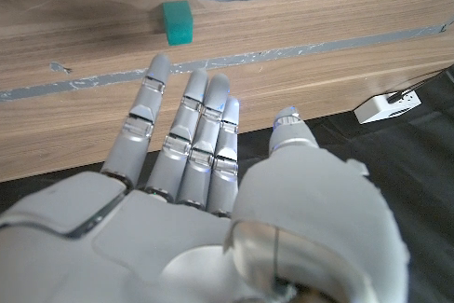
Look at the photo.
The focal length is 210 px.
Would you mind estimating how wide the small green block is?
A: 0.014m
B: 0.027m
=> B
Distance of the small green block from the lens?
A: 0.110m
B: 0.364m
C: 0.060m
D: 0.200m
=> D
